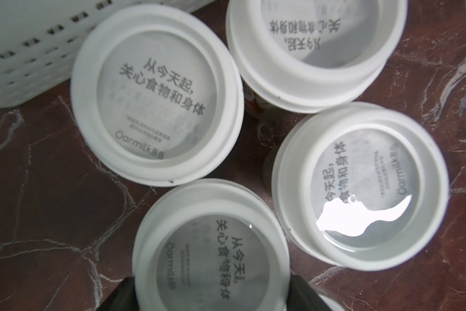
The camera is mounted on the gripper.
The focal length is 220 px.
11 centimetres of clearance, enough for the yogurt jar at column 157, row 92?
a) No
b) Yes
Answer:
b) Yes
